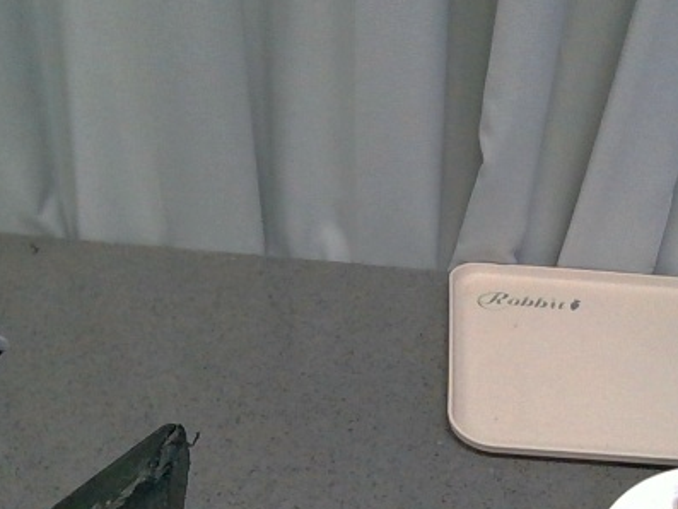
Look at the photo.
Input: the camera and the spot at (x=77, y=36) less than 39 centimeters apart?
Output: No.
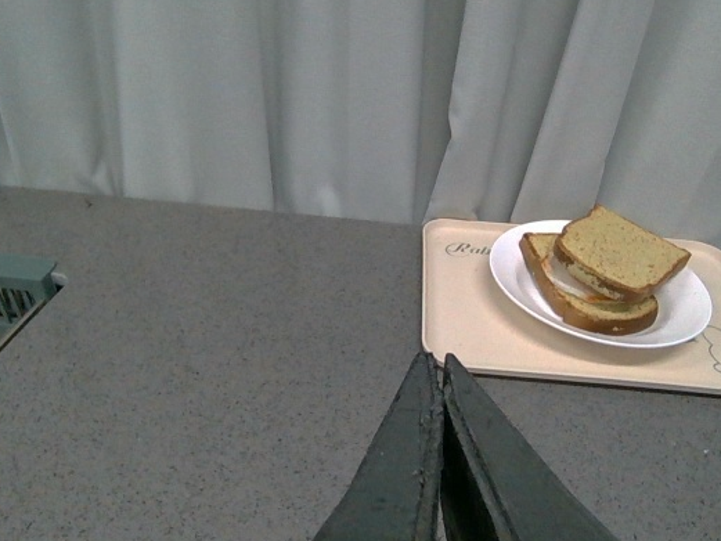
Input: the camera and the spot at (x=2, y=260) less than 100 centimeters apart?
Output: Yes.
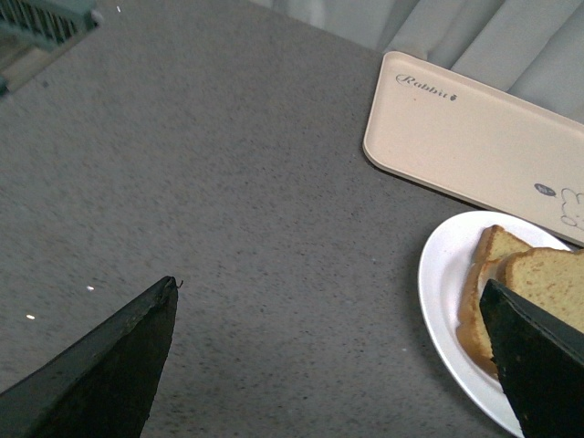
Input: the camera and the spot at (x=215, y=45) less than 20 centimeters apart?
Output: No.
